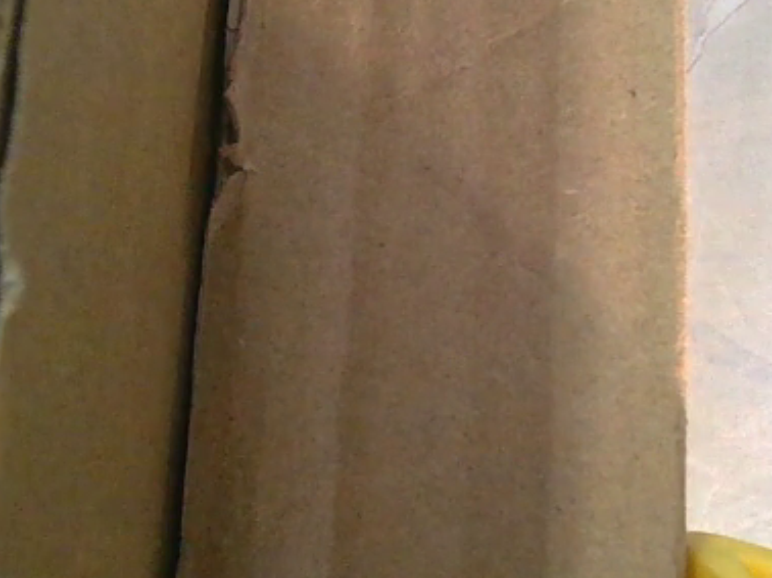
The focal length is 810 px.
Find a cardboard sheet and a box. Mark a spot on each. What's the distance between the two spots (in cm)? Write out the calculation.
Cardboard sheet: pixel (429, 574), depth ≈ 7.6 cm
Box: pixel (335, 64), depth ≈ 8.4 cm
Offset across the image ≈ 5.2 cm
Depth offset = 8.4 - 7.6 = 0.8 cm
Total distance = √(offset across the image² + depth offset²) = √(5.2² + 0.8²) = 5.3 cm
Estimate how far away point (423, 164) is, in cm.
8.2
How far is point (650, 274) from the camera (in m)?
0.079
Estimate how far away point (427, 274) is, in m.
0.081
